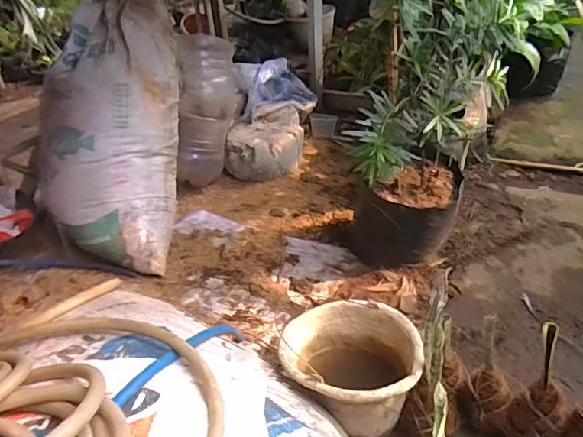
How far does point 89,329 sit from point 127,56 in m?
0.693

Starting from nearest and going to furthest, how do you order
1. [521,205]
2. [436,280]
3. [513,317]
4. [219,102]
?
[513,317] < [436,280] < [521,205] < [219,102]

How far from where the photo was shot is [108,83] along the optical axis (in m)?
1.161

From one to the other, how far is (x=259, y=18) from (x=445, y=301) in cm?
196.2

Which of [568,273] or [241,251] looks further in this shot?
[241,251]

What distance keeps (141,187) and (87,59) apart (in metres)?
0.339

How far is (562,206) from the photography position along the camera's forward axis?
1360 mm

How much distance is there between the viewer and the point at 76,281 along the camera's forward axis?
129.7 centimetres

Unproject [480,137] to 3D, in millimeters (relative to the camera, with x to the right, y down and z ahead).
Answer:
(612, -261, 1551)

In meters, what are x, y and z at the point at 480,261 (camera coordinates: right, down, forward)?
(0.467, 0.107, 1.171)

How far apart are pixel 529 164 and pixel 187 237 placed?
113.4cm

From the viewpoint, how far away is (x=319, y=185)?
5.182ft

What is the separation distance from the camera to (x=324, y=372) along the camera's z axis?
3.074 ft

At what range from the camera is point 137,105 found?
122.9 centimetres

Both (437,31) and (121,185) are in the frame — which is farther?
(121,185)

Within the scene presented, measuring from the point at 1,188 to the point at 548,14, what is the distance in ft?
6.050

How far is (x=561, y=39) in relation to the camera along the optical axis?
167.0cm

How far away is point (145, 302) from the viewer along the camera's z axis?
96.9 centimetres

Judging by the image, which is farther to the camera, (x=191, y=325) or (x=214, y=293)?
(x=214, y=293)

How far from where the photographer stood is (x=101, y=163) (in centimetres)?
122.4

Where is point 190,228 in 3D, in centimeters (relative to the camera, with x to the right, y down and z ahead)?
(-31.1, 3.0, 148.6)

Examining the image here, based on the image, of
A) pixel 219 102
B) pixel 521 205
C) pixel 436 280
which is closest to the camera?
pixel 436 280

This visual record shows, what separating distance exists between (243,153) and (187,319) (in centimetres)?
83.3
